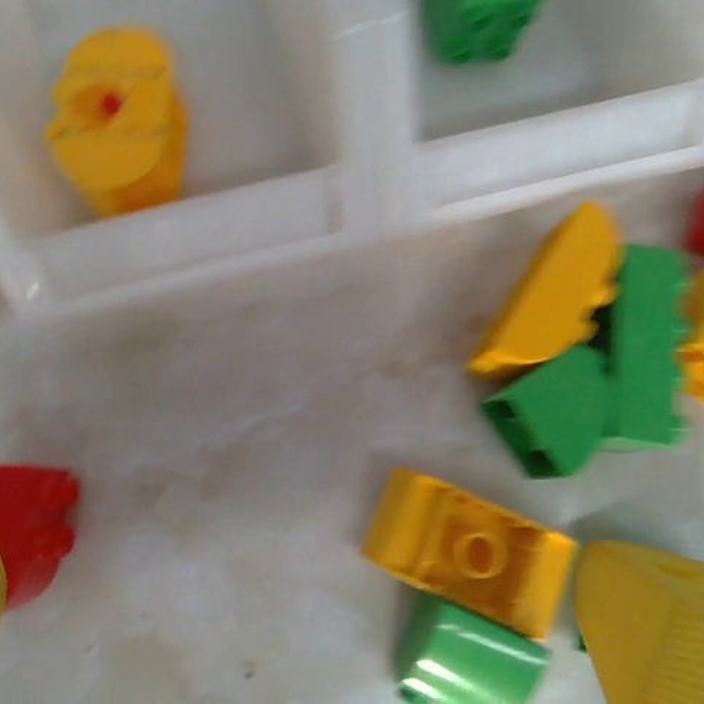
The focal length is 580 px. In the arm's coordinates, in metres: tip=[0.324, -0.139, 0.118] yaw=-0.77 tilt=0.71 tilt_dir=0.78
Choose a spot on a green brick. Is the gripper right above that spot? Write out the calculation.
Green brick: at (468, 660)
Where the gripper would land: (281, 537)
Offset right in the image ~ 0.053 m
Offset up in the image ~ -0.033 m
Image right, in the arm's axes = (cos(yaw), sin(yaw)) = (cos(-0.77), sin(-0.77)) = (0.718, -0.696)
Image up, in the arm's axes = (-sin(yaw), cos(yaw)) = (0.696, 0.718)
Move = offset right * image right + offset up * image up = 0.053 * (0.718, -0.696) + (-0.033) * (0.696, 0.718) = (0.015, -0.061) m
New position = tip + move = (0.324, -0.139) + (0.015, -0.061) = (0.339, -0.200) m
Length of the move = sqrt(0.015**2 + (-0.061)**2) = 0.063 m
Lined up (within 0.02 m)? 0.063 >= 0.02, so no
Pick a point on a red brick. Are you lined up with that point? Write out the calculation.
Red brick: at (21, 522)
Where the gripper would land: (281, 537)
Offset right in the image ~ -0.078 m
Offset up in the image ~ 0.005 m
Image right, in the arm's axes = (cos(yaw), sin(yaw)) = (cos(-0.77), sin(-0.77)) = (0.718, -0.696)
Image up, in the arm's axes = (-sin(yaw), cos(yaw)) = (0.696, 0.718)
Move = offset right * image right + offset up * image up = -0.078 * (0.718, -0.696) + 0.005 * (0.696, 0.718) = (-0.053, 0.058) m
New position = tip + move = (0.324, -0.139) + (-0.053, 0.058) = (0.271, -0.081) m
Length of the move = sqrt((-0.053)**2 + 0.058**2) = 0.079 m
Lined up (within 0.02 m)? 0.079 >= 0.02, so no
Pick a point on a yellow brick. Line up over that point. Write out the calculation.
Yellow brick: at (468, 550)
Where the gripper would land: (281, 537)
Offset right in the image ~ 0.057 m
Offset up in the image ~ -0.004 m
Image right, in the arm's axes = (cos(yaw), sin(yaw)) = (cos(-0.77), sin(-0.77)) = (0.718, -0.696)
Image up, in the arm's axes = (-sin(yaw), cos(yaw)) = (0.696, 0.718)
Move = offset right * image right + offset up * image up = 0.057 * (0.718, -0.696) + (-0.004) * (0.696, 0.718) = (0.038, -0.043) m
New position = tip + move = (0.324, -0.139) + (0.038, -0.043) = (0.362, -0.182) m
Length of the move = sqrt(0.038**2 + (-0.043)**2) = 0.057 m
Lined up before moving (within 0.02 m)? 0.057 >= 0.02, so no
